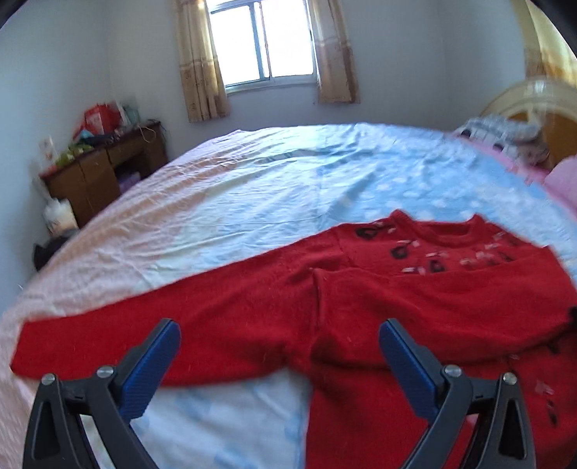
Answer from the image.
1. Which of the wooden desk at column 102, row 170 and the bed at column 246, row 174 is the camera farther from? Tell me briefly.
The wooden desk is further.
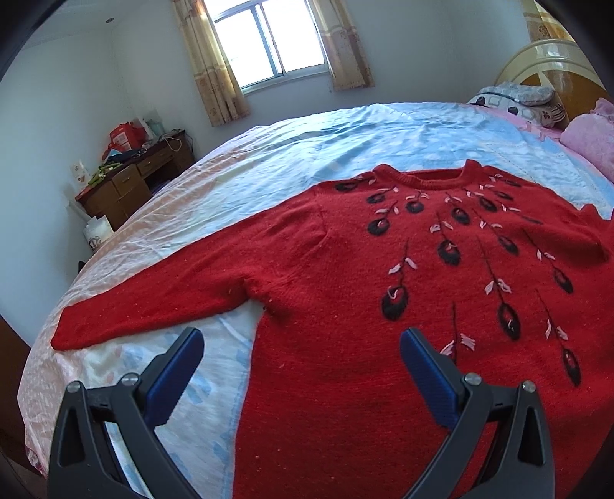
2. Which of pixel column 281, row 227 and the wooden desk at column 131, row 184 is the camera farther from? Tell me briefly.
The wooden desk at column 131, row 184 is further.
